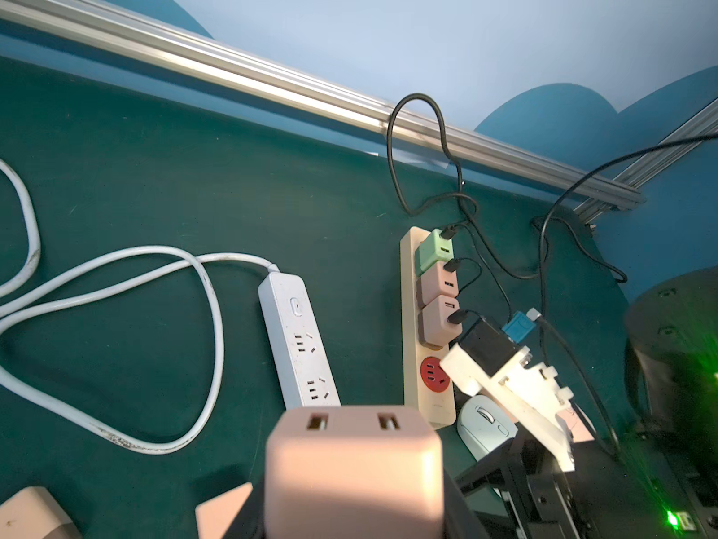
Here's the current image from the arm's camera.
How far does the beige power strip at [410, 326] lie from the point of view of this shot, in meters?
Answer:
0.348
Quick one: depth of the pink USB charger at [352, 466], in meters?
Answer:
0.064
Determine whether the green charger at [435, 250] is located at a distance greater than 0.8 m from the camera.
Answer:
No.
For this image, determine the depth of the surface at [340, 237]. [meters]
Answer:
0.396
